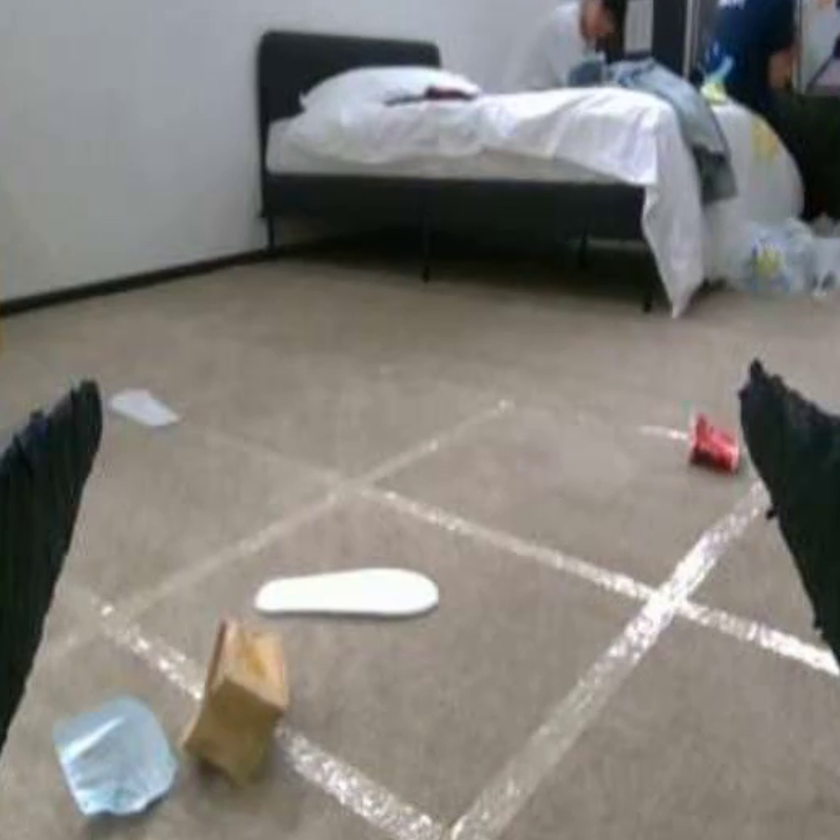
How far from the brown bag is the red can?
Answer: 108 cm
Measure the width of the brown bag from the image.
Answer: 9 cm
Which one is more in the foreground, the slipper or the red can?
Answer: The slipper
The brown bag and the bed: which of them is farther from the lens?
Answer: The bed
